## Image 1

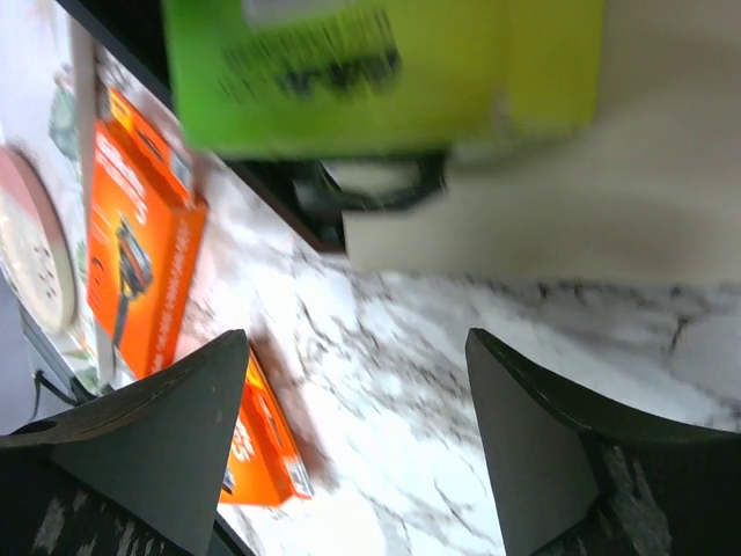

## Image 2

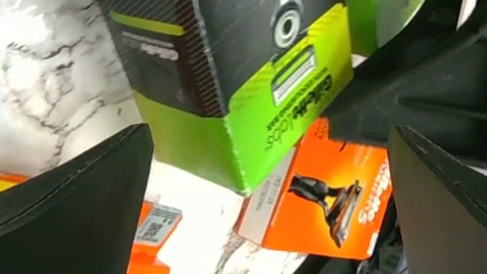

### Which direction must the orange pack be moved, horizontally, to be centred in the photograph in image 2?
Left

